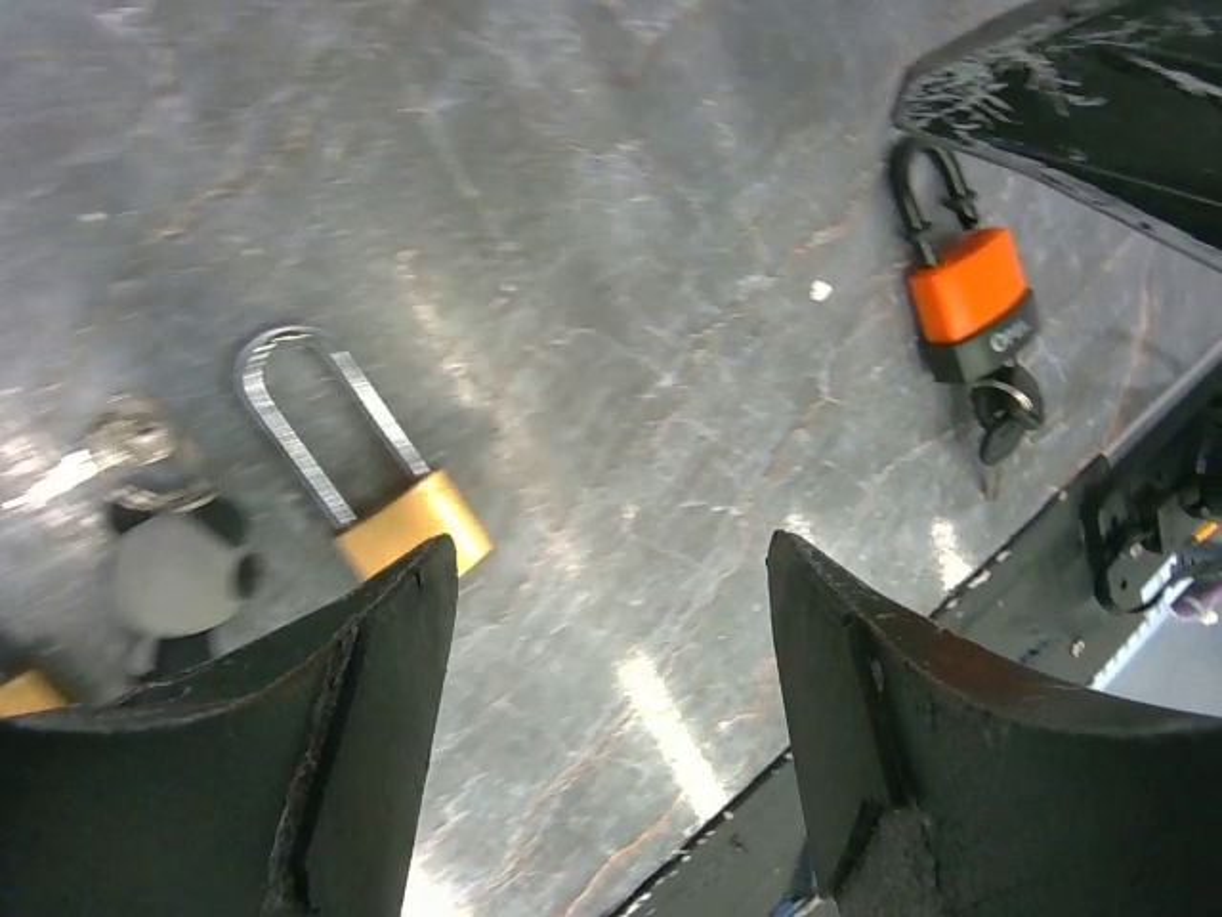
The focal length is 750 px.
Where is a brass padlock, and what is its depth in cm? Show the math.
Position in the image: (430, 511)
Opposite edges: (308, 489), (400, 428)
Size in the image = sqrt((400 - 308)**2 + (489 - 428)**2) = 110 px
Physical size ~ 2.6 cm
Distance from the camera = focal length * physical size / size in the image = 750 * 2.6 / 110 = 17.7 cm
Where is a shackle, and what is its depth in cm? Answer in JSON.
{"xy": [252, 362], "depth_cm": 16.9}
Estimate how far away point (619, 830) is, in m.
0.249
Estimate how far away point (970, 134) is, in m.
0.143
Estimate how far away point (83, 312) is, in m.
0.152
